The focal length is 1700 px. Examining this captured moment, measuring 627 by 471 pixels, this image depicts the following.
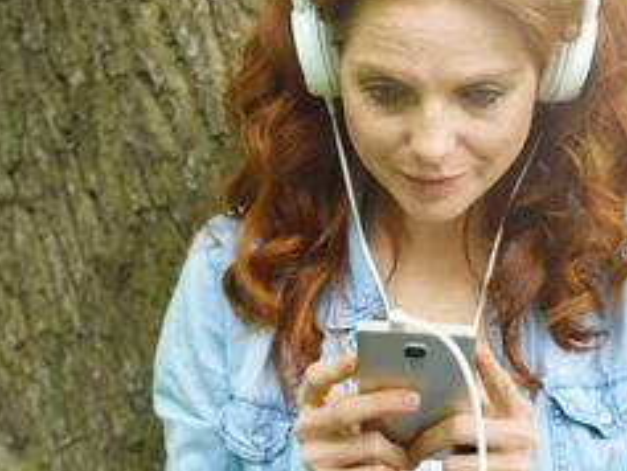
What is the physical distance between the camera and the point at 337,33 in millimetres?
2213

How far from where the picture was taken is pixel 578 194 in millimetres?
2335

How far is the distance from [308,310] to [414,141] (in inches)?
12.4

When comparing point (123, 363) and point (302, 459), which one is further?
point (123, 363)

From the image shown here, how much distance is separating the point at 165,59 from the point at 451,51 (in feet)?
2.54

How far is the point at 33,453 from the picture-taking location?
2.84m

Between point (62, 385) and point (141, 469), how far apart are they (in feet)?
0.64

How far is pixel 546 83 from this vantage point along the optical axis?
2210 millimetres

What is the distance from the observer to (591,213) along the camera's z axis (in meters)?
2.30

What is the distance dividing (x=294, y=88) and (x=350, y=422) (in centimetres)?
58

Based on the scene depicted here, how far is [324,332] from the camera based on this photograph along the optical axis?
2.34 metres

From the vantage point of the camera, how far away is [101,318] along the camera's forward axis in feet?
9.18

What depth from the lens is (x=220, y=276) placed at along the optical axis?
2368mm

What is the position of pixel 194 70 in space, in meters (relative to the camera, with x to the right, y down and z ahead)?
(-0.19, -0.27, 2.76)

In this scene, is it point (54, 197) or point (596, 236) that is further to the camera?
point (54, 197)

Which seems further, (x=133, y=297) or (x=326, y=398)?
(x=133, y=297)

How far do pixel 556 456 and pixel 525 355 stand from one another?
15 cm

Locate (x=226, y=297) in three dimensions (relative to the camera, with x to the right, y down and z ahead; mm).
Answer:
(-121, 86, 2350)

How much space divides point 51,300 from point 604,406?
989 mm

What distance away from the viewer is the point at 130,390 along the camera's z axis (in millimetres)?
2800

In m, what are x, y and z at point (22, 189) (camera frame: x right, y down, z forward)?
(-0.49, -0.08, 2.82)
